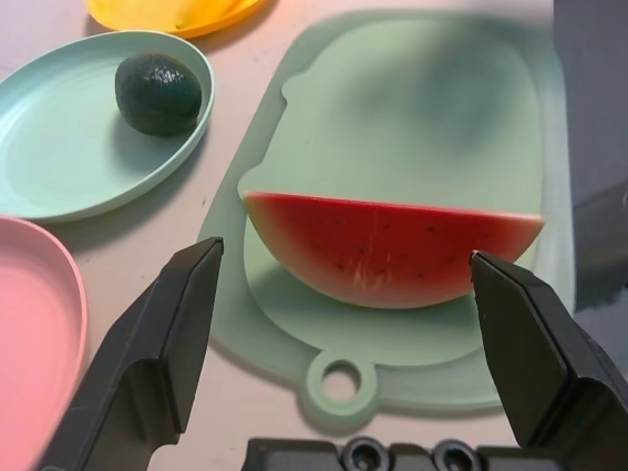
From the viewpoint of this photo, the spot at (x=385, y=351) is 21.3 centimetres away.
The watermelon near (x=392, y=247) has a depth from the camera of 18.7 centimetres.
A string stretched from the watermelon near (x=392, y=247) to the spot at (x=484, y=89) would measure 19.3 centimetres.
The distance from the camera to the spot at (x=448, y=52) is 34.5 centimetres.
